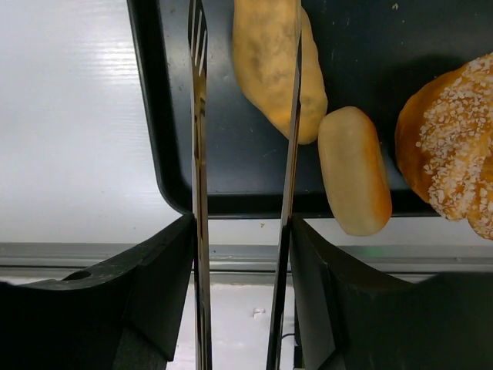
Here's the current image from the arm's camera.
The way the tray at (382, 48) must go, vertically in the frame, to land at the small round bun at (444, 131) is down.
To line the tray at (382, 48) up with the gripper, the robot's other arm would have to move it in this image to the left.
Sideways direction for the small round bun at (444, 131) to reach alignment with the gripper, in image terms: left.
